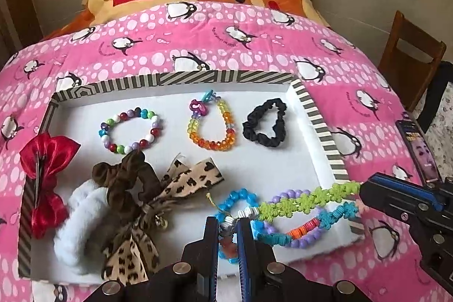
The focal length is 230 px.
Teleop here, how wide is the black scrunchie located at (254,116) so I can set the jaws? about 4.6 centimetres
